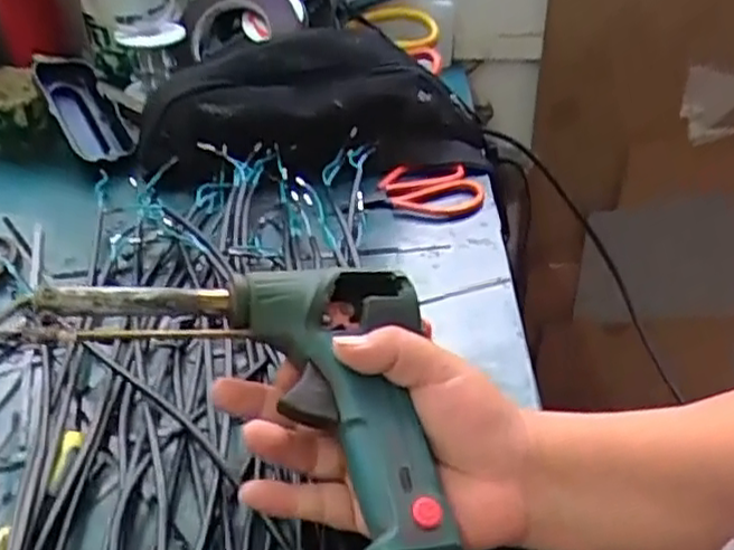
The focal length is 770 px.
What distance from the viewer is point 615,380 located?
0.953 meters

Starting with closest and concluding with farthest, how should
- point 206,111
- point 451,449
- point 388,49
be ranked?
1. point 451,449
2. point 206,111
3. point 388,49

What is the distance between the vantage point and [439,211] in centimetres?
57.2

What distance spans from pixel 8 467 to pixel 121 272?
154 mm

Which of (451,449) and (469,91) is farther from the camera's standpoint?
(469,91)

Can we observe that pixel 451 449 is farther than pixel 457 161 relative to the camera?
No

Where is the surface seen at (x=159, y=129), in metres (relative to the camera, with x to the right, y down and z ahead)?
(-0.162, -0.114, 0.601)

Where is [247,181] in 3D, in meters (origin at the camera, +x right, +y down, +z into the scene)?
(-0.088, -0.069, 0.567)

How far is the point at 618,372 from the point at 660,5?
1.433ft

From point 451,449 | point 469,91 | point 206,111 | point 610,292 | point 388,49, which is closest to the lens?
point 451,449

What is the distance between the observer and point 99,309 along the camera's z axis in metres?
0.337

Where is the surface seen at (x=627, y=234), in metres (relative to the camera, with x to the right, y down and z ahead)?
(0.292, -0.046, 0.862)

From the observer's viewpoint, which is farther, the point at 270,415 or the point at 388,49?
the point at 388,49

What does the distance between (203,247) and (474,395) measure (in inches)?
9.43

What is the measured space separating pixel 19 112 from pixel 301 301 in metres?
0.392

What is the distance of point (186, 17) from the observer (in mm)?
773

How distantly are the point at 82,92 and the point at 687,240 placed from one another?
0.659 metres

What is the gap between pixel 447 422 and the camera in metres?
0.340

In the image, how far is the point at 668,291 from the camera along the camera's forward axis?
0.911 m

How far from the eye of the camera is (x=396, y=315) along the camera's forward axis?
0.367 metres

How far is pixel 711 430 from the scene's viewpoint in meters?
0.367

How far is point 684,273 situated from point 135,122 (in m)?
0.636

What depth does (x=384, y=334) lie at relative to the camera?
343 mm
